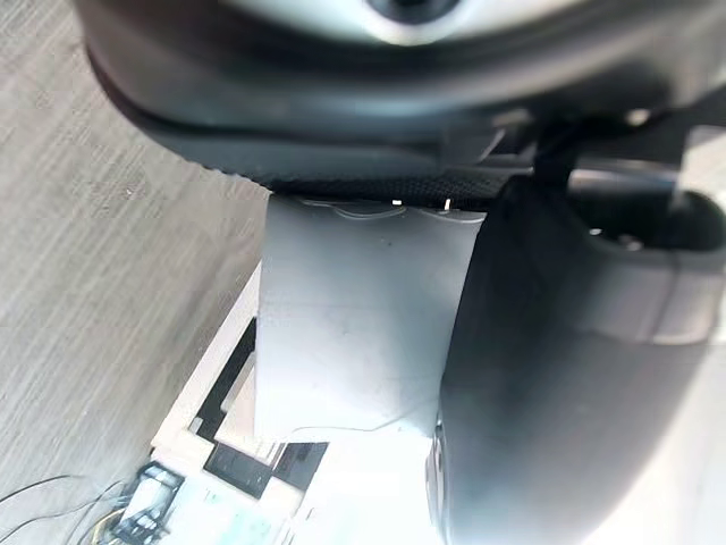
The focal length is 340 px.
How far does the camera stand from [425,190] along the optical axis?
76 millimetres

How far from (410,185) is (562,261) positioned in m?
0.038

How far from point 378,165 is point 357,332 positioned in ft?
0.130

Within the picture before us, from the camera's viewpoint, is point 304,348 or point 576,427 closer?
point 576,427

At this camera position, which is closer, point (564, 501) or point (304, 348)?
point (564, 501)

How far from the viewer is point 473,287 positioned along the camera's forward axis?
0.212 feet

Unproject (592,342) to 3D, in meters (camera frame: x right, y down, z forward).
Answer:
(0.028, 0.007, 0.044)

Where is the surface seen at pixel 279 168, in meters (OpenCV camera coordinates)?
(-0.018, -0.022, 0.062)

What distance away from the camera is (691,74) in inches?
1.58

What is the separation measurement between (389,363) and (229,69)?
63 mm

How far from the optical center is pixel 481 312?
61 millimetres

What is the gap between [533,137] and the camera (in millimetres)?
50

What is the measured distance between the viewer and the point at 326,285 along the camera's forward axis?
8.2 centimetres

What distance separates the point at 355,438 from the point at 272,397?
2.3cm

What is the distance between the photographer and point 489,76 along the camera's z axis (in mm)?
41

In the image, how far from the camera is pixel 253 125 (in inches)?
1.95

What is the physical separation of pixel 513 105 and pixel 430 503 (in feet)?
0.266

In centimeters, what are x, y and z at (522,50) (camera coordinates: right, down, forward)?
(1.7, -2.8, 3.9)

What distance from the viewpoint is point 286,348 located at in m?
0.081

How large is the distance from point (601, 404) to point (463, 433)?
0.083 ft

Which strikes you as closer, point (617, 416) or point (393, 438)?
point (617, 416)
